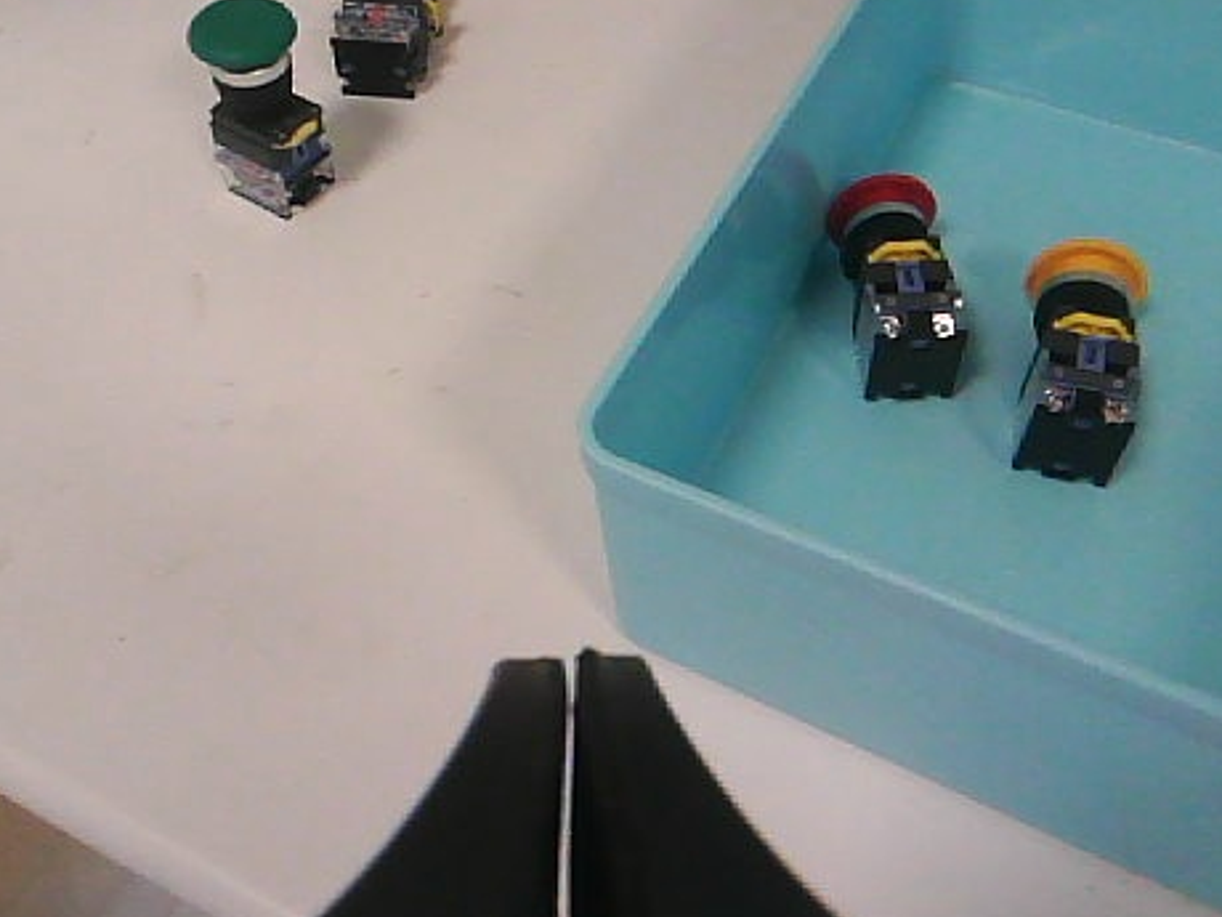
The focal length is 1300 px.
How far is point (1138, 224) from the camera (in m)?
0.508
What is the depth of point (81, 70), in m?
0.579
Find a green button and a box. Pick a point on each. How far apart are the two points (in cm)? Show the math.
Green button: pixel (240, 35), depth ≈ 47.3 cm
Box: pixel (1109, 14), depth ≈ 51.0 cm
Difference in the image plane ≈ 32.8 cm
Depth difference = 51.0 - 47.3 = 3.7 cm
Straight-line distance = sqrt(difference in the image plane^2 + depth difference^2) = sqrt(32.8^2 + 3.7^2) = 33.0 cm
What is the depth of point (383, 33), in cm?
54.9
